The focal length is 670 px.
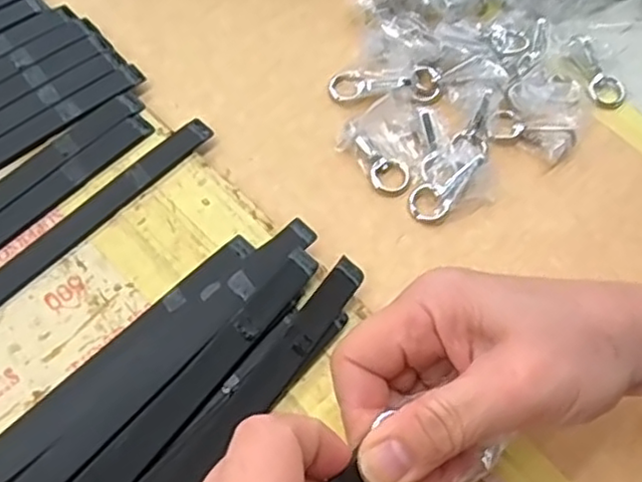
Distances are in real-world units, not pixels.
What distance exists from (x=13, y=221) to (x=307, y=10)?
0.733 ft

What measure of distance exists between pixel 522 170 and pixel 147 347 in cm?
22.4

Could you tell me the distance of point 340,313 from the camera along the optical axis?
0.32 metres

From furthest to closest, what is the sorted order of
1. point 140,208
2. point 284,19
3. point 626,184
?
1. point 284,19
2. point 626,184
3. point 140,208

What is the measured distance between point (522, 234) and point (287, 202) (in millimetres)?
128

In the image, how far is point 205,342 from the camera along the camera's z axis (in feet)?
1.01

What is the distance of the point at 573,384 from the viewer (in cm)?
23.1

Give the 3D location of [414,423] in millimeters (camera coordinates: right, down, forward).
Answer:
(33, 64, 235)

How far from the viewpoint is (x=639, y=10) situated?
0.45 meters

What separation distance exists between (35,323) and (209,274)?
8.5 centimetres

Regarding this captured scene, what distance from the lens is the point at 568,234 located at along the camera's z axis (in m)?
0.37

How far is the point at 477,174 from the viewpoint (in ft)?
1.22

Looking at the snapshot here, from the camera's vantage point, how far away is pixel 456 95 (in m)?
0.40

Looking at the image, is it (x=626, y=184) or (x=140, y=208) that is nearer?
(x=140, y=208)

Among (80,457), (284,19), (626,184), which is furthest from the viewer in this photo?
(284,19)

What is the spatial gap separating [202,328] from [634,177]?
0.848 feet

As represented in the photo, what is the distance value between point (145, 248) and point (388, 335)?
0.15 metres

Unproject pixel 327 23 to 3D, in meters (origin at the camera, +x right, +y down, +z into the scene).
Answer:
(0.004, -0.139, 0.432)

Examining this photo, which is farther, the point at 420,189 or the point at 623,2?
the point at 623,2

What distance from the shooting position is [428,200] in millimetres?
367

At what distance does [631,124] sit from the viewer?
40.0 cm

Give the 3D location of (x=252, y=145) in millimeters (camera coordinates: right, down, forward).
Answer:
(-39, -54, 384)

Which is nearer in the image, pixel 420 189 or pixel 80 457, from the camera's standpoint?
pixel 80 457
